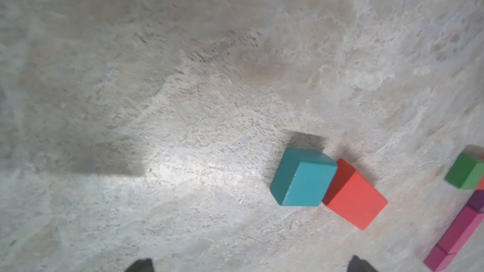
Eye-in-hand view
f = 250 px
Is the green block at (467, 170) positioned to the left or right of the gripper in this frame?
right
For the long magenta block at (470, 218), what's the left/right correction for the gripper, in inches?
10.3 inches right
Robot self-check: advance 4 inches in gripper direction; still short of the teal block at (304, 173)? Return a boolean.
false
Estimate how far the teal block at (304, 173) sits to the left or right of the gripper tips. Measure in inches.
1.1 inches right
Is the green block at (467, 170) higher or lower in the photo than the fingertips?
higher
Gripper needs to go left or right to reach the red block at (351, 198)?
right
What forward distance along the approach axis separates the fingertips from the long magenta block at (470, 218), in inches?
~6.1 inches
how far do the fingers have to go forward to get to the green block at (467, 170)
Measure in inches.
~5.0 inches
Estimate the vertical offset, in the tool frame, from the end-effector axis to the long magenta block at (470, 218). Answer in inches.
5.3 inches down
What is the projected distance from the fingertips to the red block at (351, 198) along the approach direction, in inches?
~2.6 inches
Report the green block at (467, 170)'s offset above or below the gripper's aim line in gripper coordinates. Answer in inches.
1.9 inches down
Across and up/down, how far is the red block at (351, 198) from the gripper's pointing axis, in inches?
2.6 inches right, 1.0 inches down
